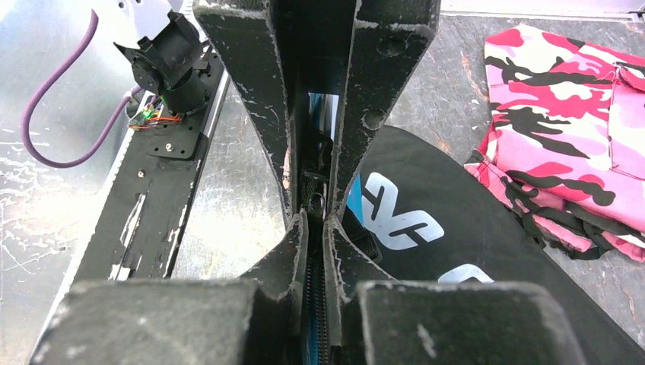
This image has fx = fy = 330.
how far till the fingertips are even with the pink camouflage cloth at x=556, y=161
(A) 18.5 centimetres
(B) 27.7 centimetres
A
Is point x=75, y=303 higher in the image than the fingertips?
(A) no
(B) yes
A
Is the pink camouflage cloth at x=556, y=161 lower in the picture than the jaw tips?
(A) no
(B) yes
A
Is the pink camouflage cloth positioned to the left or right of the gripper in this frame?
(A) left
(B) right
B
